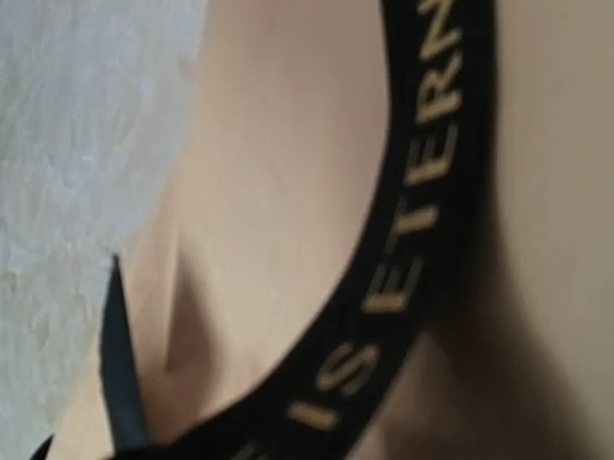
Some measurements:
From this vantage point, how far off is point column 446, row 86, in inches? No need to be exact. It's 4 in away.
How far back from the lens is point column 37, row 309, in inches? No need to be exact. Estimated at 13 in.
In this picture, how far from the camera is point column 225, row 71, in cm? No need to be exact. It's 15 cm away.
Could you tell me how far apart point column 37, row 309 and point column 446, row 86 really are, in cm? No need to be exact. Close to 30 cm.
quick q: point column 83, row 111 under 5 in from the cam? no
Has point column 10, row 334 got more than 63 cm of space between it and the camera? no
